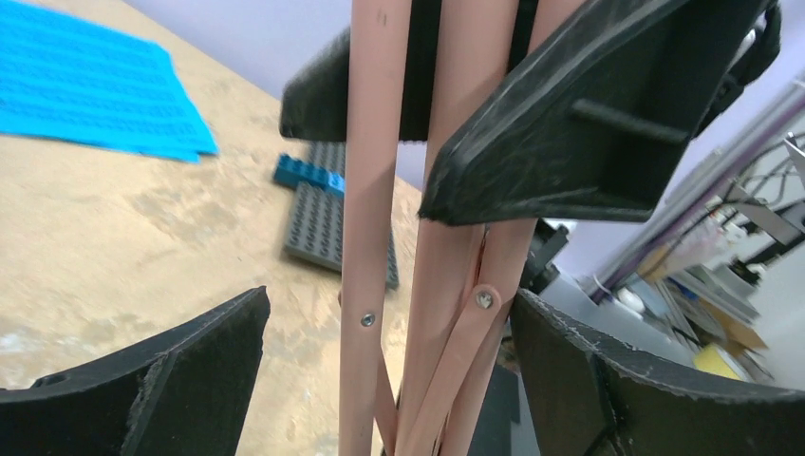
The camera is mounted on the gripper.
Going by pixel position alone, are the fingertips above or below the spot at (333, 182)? Below.
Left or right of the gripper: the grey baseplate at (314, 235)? Left.
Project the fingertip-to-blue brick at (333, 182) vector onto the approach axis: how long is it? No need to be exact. 31cm.
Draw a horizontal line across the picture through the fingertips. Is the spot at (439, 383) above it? No.
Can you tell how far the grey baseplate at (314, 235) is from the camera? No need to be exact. 42cm.
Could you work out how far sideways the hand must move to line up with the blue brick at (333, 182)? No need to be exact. Left 9cm.
